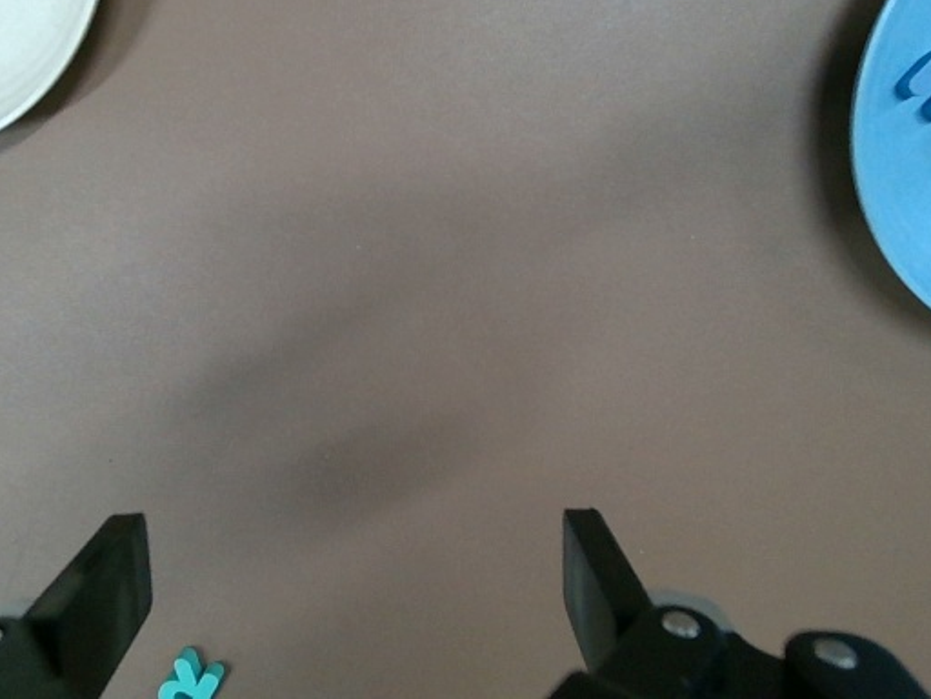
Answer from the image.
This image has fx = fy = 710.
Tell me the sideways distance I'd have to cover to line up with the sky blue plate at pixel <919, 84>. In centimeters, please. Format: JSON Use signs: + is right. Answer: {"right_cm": 20.9}
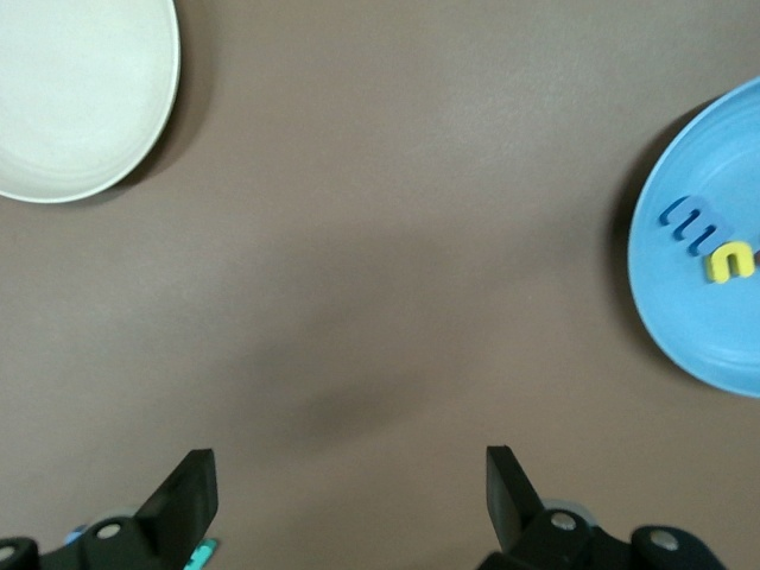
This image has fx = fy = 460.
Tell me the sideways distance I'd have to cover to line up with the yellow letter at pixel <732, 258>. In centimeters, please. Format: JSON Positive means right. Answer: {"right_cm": 23.0}
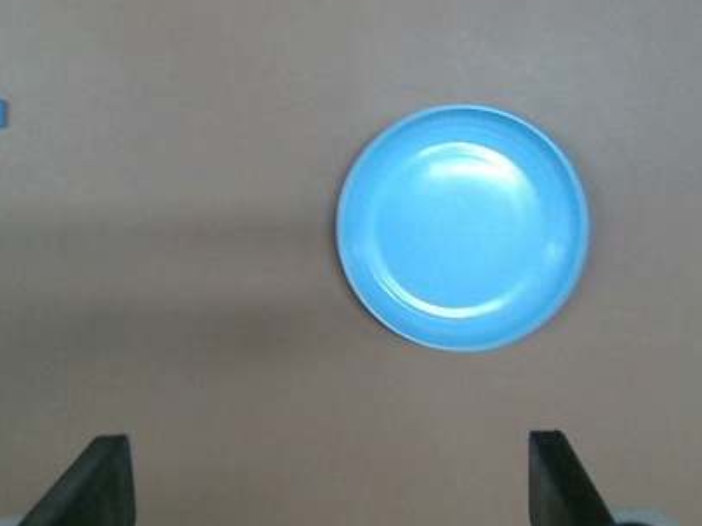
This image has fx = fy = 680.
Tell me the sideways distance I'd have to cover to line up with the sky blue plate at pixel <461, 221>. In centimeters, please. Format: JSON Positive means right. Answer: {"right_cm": 8.3}
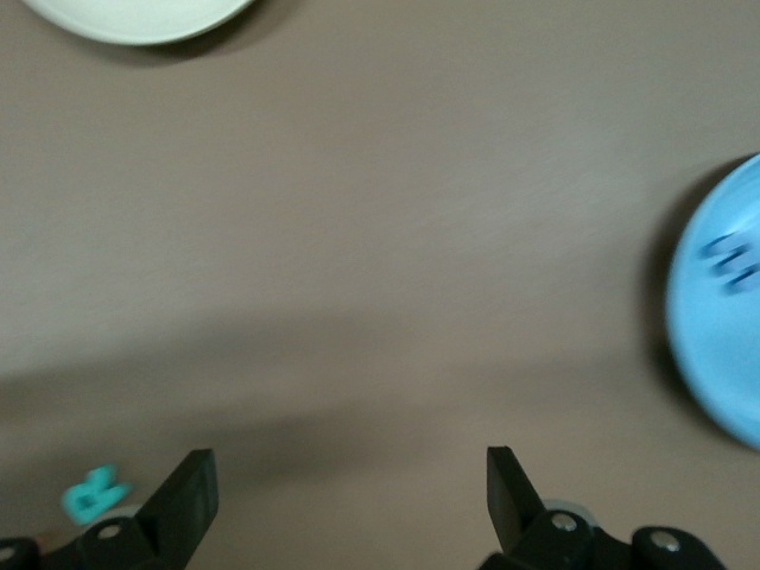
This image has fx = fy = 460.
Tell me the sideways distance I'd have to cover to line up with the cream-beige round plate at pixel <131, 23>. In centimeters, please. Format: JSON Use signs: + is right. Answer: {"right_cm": -14.5}
